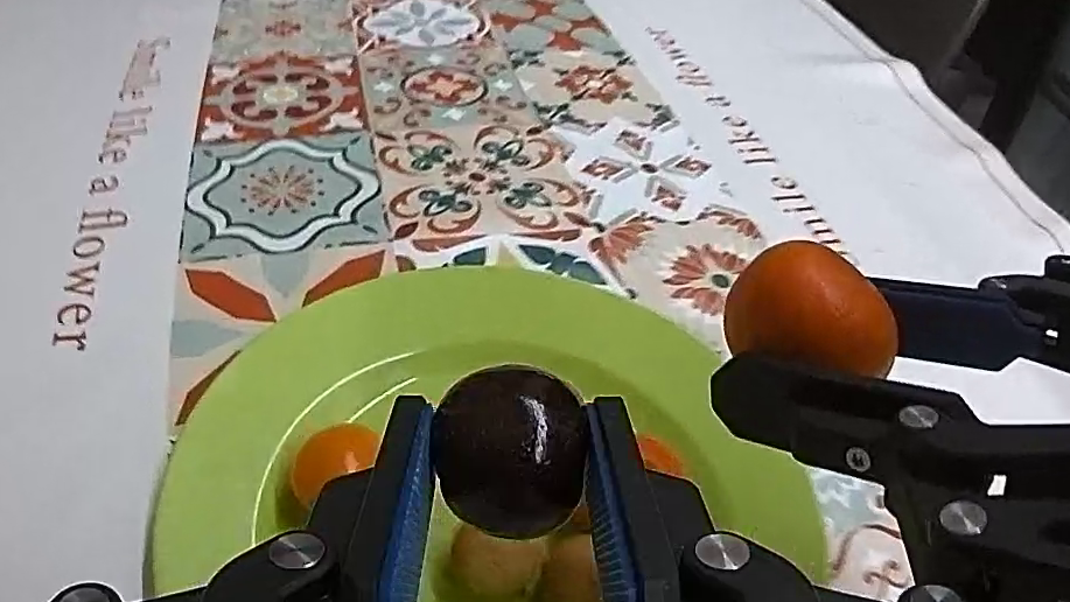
1. If the photo is revealed on screen with an upward wipe, which of the dark purple fruit at <512, 434> or the small orange at <804, 303> shows up first?
The dark purple fruit.
2. Using column numbers that increase to the right, is the column of the dark purple fruit at <512, 434> the bigger number compared with the small orange at <804, 303>?
No.
3. If the small orange at <804, 303> got shoved toward the dark purple fruit at <512, 434>, would it move to the right from the camera's view?
No.
